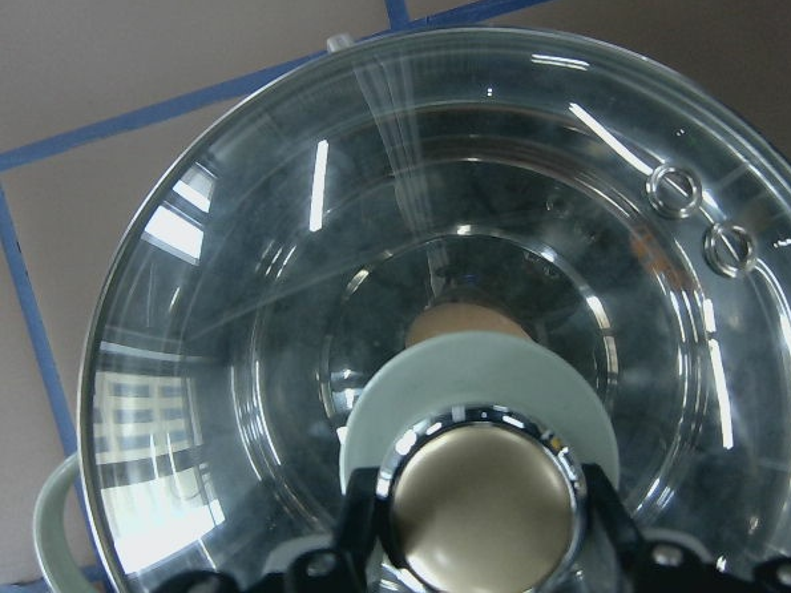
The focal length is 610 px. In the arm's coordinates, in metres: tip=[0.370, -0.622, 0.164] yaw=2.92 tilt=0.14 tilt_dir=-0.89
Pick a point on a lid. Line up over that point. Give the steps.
Lid: at (545, 180)
Spot straight below the gripper: (475, 500)
Offset right in the image ≈ 0.025 m
Offset up in the image ≈ 0.094 m
Image right, in the arm's axes = (cos(yaw), sin(yaw)) = (cos(2.92), sin(2.92)) = (-0.976, 0.220)
Image up, in the arm's axes = (-sin(yaw), cos(yaw)) = (-0.220, -0.976)
Move = offset right × image right + offset up × image up = 0.025 × (-0.976, 0.220) + 0.094 × (-0.220, -0.976) = (-0.045, -0.086) m
Goal = tip + move = (0.370, -0.622) + (-0.045, -0.086) = (0.325, -0.708) m
Distance to move = √((-0.045)² + (-0.086)²) = 0.097 m
Lined up to begin with (within 0.02 m)? 0.097 ≥ 0.02, so no
